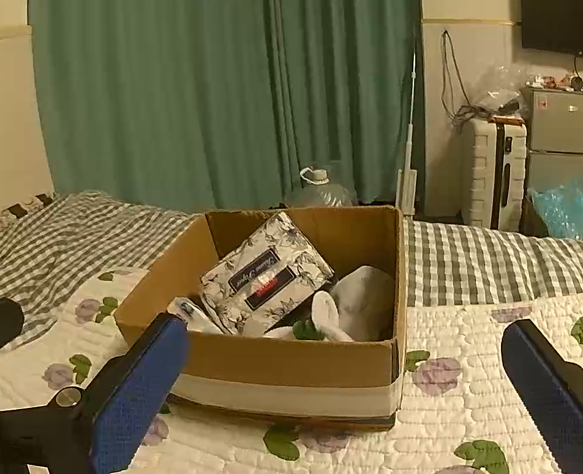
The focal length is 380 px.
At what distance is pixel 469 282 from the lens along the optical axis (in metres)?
0.410

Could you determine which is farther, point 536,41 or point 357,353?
point 536,41

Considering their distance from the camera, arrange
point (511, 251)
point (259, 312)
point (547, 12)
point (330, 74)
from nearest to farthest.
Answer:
point (259, 312) < point (511, 251) < point (547, 12) < point (330, 74)

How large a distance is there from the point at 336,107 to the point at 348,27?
1.643ft

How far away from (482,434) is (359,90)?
6.900ft

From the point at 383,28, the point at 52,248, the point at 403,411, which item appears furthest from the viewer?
the point at 383,28

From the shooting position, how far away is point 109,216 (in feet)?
2.446

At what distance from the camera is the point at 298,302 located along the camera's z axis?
34.0 centimetres

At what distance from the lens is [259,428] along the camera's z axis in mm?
302

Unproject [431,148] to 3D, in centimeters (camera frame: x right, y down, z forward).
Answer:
(80.3, -51.0, 203.8)

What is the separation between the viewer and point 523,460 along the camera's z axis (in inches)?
8.47

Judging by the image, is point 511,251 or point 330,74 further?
point 330,74

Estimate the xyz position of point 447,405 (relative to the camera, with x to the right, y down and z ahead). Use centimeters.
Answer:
(13.1, 15.1, 28.8)

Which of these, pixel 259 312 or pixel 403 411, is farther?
pixel 259 312

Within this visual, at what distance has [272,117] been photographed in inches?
88.93

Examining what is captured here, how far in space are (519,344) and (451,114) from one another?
212.7 cm

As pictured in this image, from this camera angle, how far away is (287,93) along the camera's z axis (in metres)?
2.201

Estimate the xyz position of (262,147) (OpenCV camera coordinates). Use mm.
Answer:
(-177, -519, 2182)

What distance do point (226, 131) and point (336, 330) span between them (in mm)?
1687

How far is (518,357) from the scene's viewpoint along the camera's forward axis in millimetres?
86

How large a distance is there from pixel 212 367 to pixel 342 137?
2137 millimetres

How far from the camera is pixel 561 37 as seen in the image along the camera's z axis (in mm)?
1421

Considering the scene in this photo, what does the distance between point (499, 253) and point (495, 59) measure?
5.828 ft
